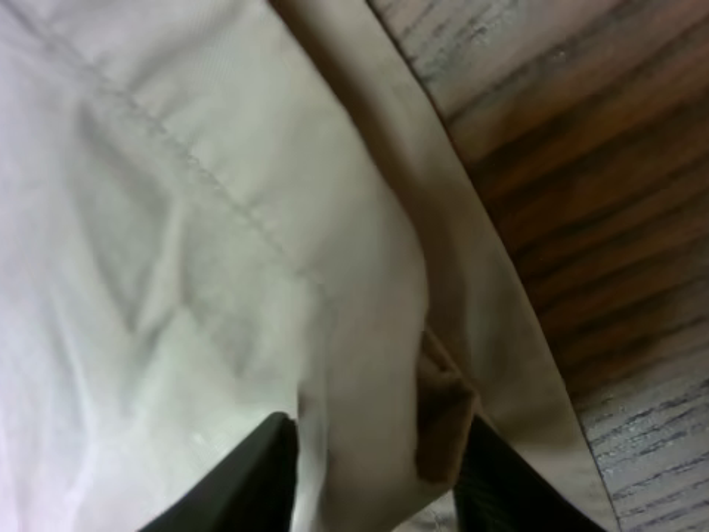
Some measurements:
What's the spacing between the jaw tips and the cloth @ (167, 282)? About 5.5 cm straight-line.
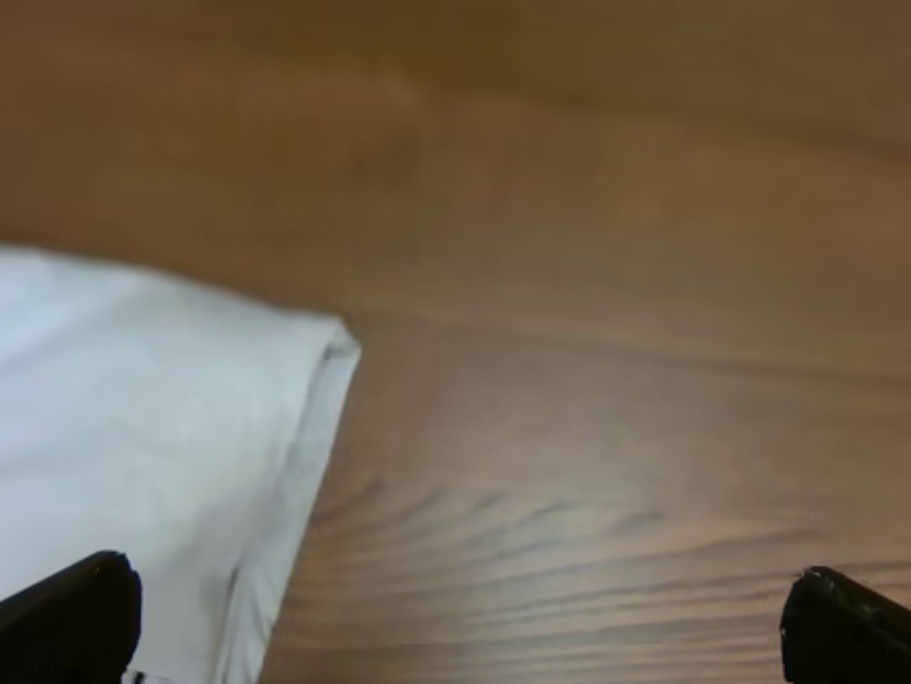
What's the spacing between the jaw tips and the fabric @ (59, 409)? About 26.8 cm straight-line.
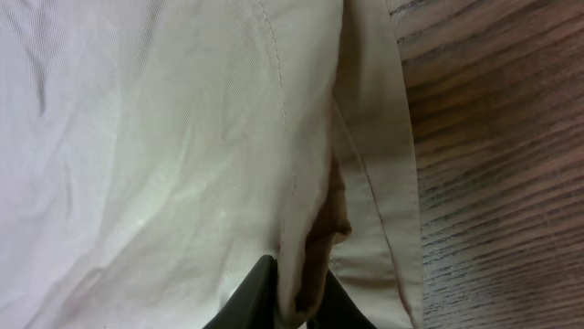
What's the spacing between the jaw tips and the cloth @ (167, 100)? About 9.7 cm straight-line.
